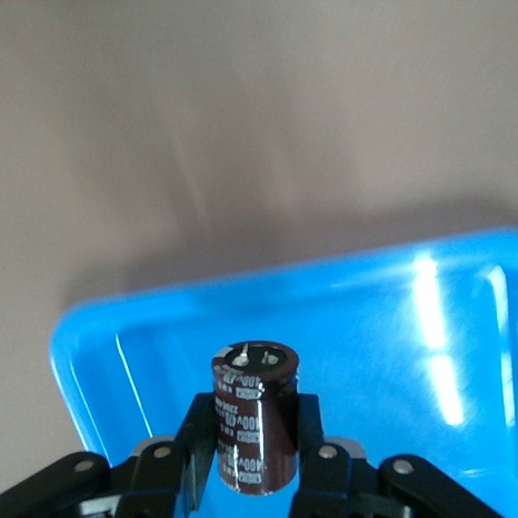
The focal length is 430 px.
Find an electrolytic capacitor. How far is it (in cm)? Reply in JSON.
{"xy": [255, 414], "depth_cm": 13.1}
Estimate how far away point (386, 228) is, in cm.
21.5
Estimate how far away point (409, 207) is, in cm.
21.0
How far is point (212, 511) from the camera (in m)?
0.282
